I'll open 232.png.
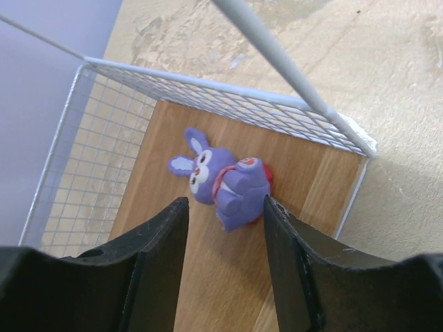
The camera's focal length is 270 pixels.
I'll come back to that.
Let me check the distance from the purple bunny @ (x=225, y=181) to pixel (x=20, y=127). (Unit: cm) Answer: 34.2
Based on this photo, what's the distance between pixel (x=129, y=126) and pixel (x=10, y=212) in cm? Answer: 23.6
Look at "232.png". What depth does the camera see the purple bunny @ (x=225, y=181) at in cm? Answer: 15.1
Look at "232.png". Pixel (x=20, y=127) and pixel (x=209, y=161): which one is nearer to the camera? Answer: pixel (x=209, y=161)
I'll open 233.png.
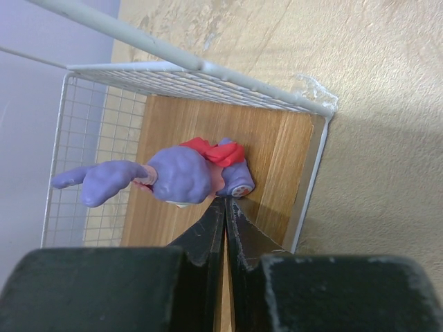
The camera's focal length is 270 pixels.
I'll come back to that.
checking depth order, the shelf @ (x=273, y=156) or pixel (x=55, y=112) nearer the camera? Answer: shelf @ (x=273, y=156)
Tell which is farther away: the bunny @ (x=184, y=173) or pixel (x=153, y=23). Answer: pixel (x=153, y=23)
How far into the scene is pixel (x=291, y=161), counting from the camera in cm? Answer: 13.3
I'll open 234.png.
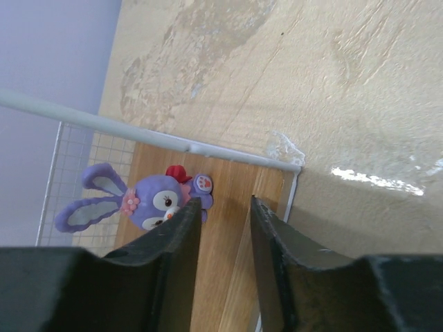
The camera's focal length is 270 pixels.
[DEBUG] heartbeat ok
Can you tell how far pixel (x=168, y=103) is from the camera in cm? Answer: 27.1
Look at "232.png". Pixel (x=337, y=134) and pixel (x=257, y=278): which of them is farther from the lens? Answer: pixel (x=257, y=278)
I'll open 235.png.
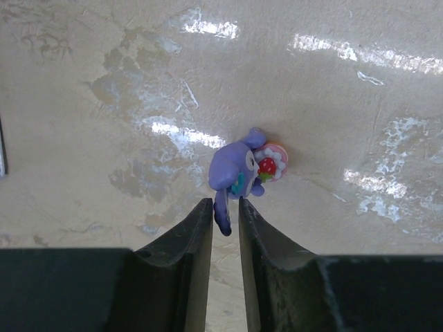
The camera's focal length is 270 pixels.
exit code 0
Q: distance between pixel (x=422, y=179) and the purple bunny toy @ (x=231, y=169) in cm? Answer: 13.4
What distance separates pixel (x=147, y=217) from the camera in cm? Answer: 26.3
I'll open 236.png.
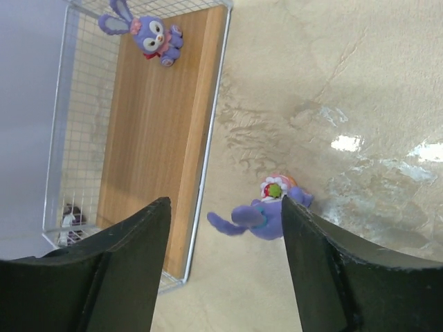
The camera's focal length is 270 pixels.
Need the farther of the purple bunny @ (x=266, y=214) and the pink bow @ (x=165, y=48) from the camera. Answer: pink bow
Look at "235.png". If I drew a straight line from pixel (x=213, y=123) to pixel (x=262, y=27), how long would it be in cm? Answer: 7.5
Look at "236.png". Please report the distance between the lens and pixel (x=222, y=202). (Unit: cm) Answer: 27.7
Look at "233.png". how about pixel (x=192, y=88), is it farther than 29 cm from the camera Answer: no
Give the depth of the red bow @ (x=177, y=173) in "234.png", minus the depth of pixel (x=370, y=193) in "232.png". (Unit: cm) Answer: 3.6
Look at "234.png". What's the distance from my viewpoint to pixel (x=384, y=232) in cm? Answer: 12.2
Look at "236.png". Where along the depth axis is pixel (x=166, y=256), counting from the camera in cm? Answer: 30.6
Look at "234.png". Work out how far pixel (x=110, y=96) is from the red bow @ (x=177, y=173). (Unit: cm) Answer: 27.7
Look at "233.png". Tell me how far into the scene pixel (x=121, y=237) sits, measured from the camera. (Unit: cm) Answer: 28.4
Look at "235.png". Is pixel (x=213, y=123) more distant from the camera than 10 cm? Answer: yes
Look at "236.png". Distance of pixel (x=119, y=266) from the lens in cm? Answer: 7.9
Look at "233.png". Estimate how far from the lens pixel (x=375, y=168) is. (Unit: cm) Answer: 11.6
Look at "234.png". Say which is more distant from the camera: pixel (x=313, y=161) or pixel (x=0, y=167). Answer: pixel (x=0, y=167)
